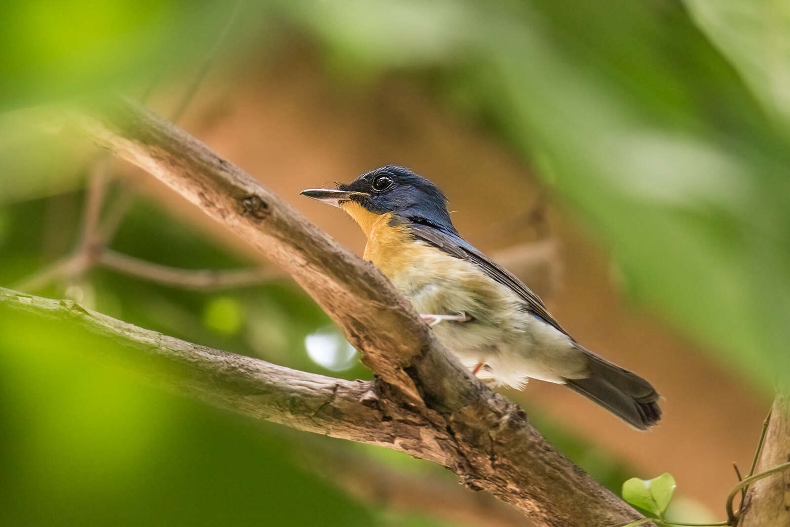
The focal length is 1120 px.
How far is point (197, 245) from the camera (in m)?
0.50
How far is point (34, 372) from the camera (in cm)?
16.9
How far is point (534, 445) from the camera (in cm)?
27.3
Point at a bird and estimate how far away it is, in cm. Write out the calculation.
Pixel: (478, 297)
Edges: (339, 183), (649, 426)
Span in the image = sqrt((649 - 339)^2 + (426 - 183)^2) = 394 px
Actual span ≈ 12.7 cm
Depth = focal length * actual span / span in the image = 1120 * 12.7 / 394 = 36.1 cm
